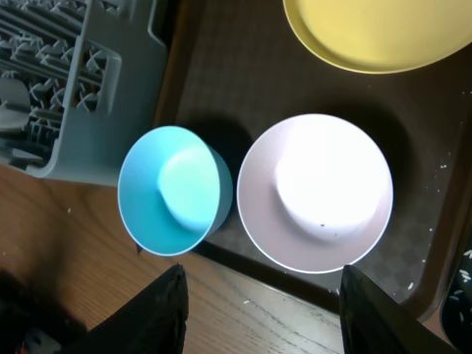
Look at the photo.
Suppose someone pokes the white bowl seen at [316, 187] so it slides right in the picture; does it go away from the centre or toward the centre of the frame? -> Away from the centre.
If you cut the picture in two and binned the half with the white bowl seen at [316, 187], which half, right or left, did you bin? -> Right.
